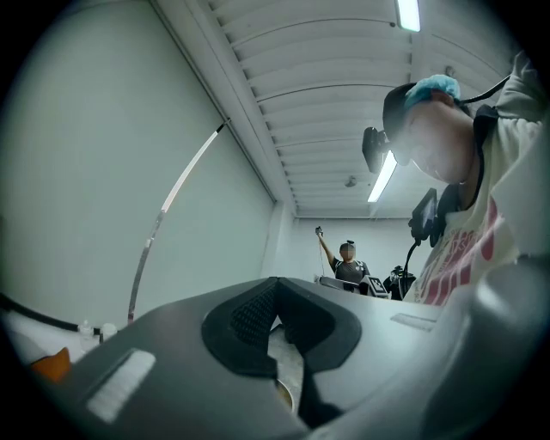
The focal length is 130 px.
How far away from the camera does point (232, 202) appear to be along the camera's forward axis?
1.447 meters

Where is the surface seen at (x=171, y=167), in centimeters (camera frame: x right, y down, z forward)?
(-75.5, -36.3, 75.2)

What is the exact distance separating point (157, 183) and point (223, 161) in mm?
738

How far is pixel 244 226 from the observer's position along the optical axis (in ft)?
5.500

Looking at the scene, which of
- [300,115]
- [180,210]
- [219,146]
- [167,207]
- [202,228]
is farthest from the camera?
[300,115]

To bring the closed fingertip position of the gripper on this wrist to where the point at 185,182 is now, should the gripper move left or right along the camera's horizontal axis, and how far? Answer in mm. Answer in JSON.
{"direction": "left", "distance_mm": 719}

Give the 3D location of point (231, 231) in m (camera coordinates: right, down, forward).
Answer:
(-0.509, 0.163, 1.429)

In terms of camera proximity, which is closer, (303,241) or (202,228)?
(202,228)

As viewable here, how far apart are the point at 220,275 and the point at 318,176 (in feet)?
7.210

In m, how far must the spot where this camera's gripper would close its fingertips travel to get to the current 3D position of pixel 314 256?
3.164

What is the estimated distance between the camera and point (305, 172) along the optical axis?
2.241 m

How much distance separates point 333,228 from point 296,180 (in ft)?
5.444

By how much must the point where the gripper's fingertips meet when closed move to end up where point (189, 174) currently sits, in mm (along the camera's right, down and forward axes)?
(-706, -396, 795)

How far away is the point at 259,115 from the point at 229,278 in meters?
2.015

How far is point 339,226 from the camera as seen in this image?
10.450 ft

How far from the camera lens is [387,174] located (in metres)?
1.418

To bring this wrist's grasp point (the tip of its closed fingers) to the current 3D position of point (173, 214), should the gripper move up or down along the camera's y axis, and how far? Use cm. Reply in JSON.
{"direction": "up", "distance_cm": 7.5}

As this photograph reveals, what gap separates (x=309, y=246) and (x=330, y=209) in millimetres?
1087

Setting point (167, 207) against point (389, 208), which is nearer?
point (167, 207)

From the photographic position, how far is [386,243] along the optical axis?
264.4cm

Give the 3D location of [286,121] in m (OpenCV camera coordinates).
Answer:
(0.135, -1.255, 1.470)

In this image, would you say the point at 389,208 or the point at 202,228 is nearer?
the point at 202,228

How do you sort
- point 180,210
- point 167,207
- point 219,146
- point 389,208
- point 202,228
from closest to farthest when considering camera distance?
point 167,207 < point 180,210 < point 202,228 < point 219,146 < point 389,208

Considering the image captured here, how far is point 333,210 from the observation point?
3.201m

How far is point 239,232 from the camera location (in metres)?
1.568

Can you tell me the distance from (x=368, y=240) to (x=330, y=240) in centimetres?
97.4

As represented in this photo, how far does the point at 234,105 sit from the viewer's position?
1.120 m
